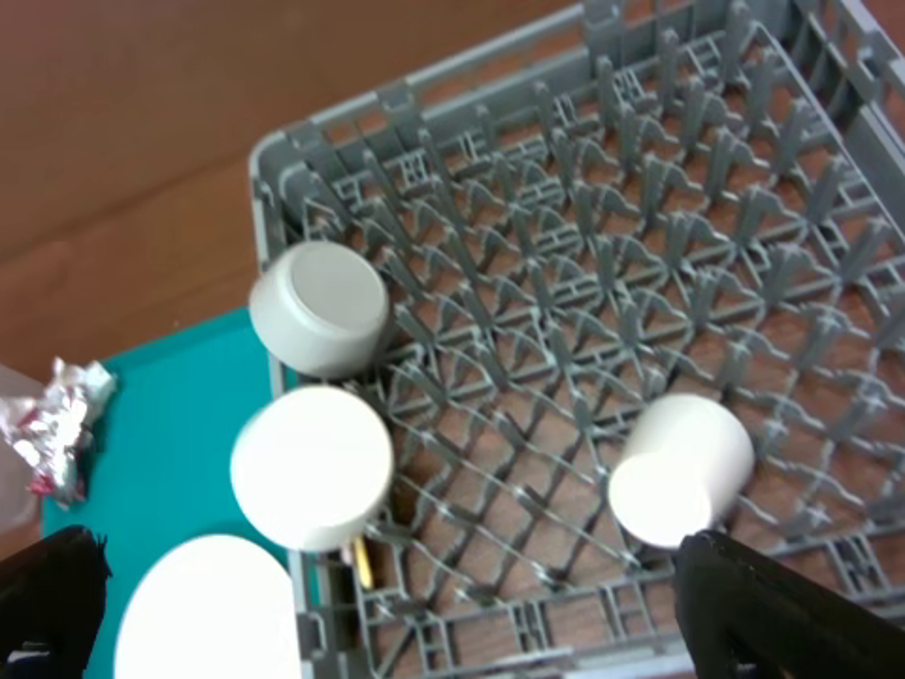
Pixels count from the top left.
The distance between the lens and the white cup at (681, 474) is 13.3 inches.
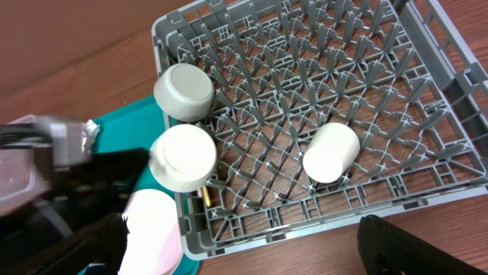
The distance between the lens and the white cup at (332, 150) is 13.5 inches.
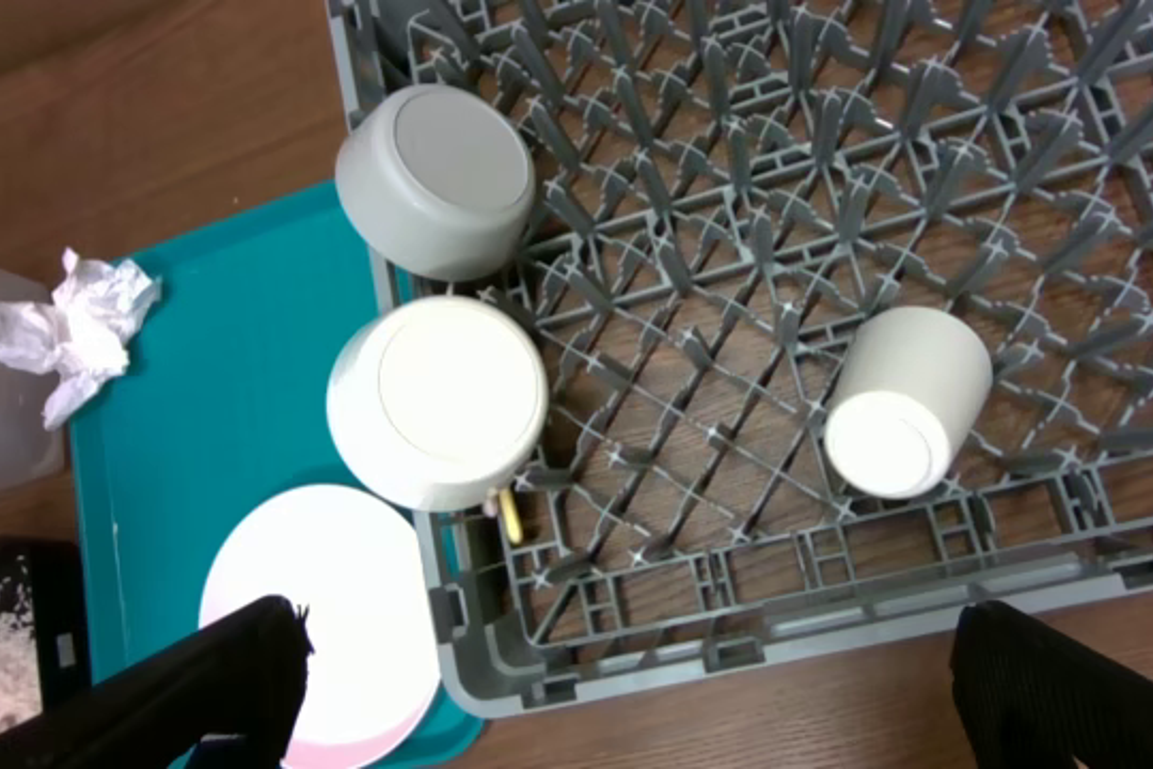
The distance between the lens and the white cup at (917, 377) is 12.5 inches.
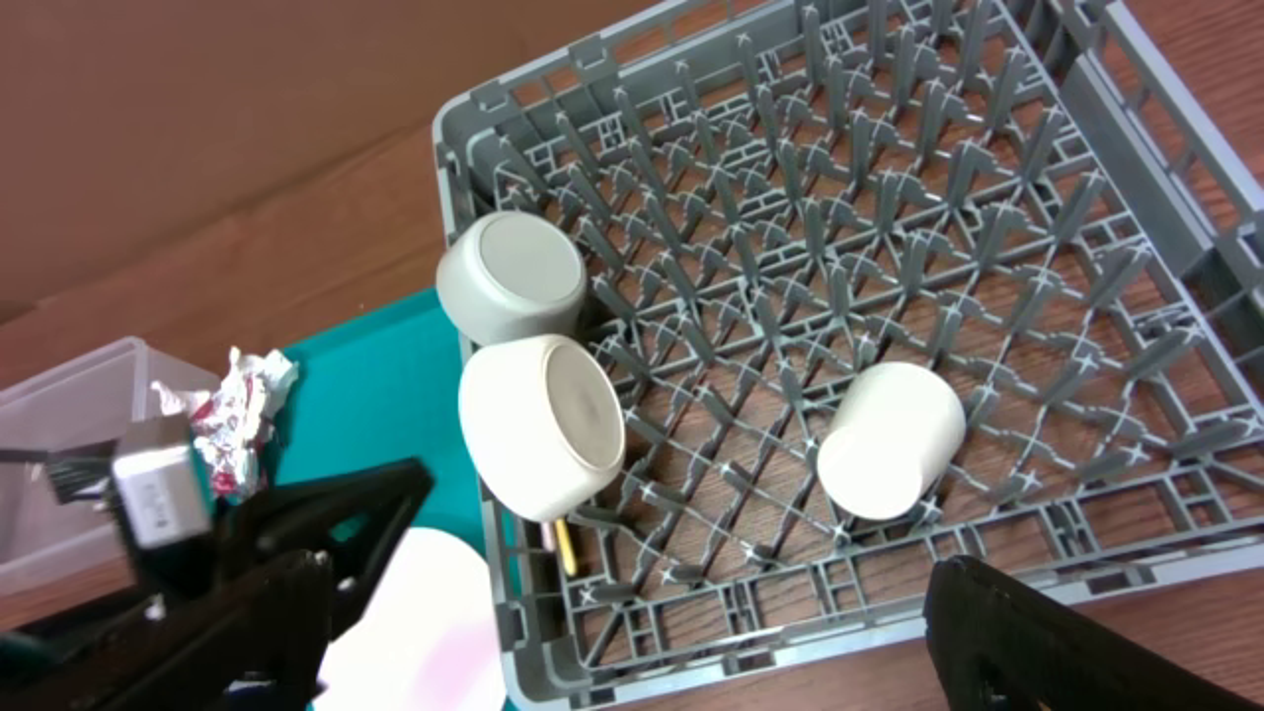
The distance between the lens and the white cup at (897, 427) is 13.7 inches.
